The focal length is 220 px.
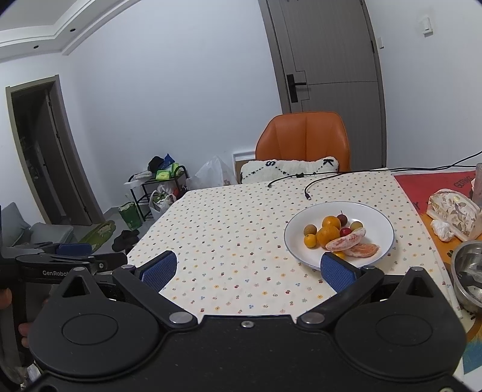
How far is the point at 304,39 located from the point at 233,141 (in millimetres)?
1073

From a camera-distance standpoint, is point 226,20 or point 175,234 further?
point 226,20

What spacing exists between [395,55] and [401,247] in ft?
4.69

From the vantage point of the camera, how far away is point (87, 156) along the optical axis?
2270 millimetres

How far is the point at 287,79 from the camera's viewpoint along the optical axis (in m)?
1.58

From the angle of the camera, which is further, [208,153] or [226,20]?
[208,153]

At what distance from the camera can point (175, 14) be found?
4.683ft

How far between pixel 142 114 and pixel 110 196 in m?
1.25

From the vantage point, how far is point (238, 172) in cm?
192.8

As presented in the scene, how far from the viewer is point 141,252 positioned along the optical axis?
1.637ft

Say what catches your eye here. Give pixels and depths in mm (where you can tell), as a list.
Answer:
- white plate (382,223): 369 mm
- steel bowl (468,268)

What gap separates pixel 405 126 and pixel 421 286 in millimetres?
1586

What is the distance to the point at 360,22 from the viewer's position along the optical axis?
1.21 metres

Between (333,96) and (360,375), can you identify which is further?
(333,96)

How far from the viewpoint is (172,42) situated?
156.9 cm

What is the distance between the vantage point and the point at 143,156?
216.1 cm

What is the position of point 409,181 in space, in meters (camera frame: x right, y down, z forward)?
(0.475, -0.054, 0.538)

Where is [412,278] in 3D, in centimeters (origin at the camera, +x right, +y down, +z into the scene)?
(6.5, 3.1, 6.7)
